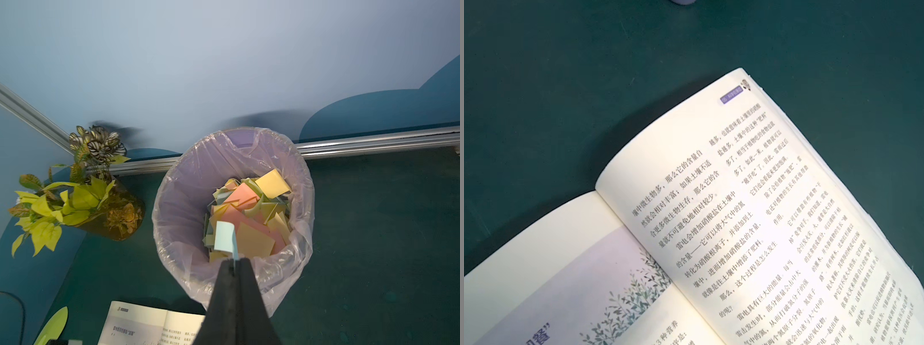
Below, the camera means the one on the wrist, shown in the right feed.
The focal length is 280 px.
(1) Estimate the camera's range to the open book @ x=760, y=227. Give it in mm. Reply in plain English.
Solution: From the look of it, the open book @ x=760, y=227 is 176mm from the camera.
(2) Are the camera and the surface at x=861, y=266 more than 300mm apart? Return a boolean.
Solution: False
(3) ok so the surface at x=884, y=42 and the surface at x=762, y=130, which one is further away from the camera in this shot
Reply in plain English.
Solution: Of the pair the surface at x=884, y=42 and the surface at x=762, y=130, the one farther out is the surface at x=884, y=42.
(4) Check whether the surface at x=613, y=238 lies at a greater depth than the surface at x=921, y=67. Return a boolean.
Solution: False
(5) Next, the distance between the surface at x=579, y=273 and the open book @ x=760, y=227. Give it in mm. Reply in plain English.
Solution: The straight-line distance between the surface at x=579, y=273 and the open book @ x=760, y=227 is 111mm.
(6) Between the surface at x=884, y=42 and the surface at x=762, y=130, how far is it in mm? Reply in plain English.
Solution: The distance separating the surface at x=762, y=130 and the surface at x=884, y=42 is roughly 208mm.
